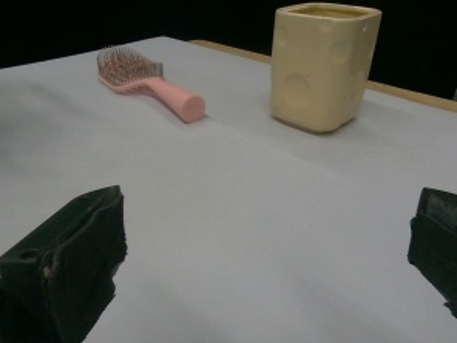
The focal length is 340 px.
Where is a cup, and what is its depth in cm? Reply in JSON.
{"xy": [324, 33], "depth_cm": 28.5}
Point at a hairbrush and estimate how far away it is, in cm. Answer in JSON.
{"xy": [130, 73], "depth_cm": 44.4}
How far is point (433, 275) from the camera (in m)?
0.082
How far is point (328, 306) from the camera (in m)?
0.181
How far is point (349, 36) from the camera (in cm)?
28.4
